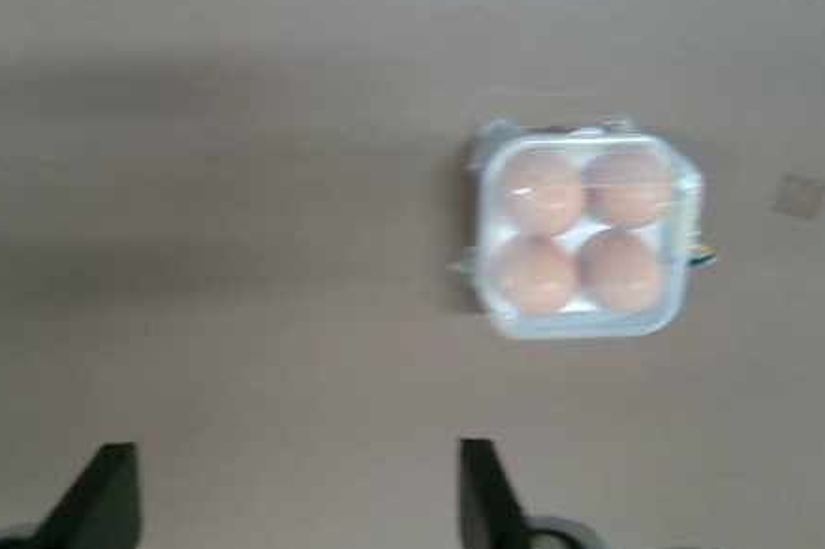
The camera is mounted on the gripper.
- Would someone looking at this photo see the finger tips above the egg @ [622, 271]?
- No.
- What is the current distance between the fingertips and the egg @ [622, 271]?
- Close to 253 mm.
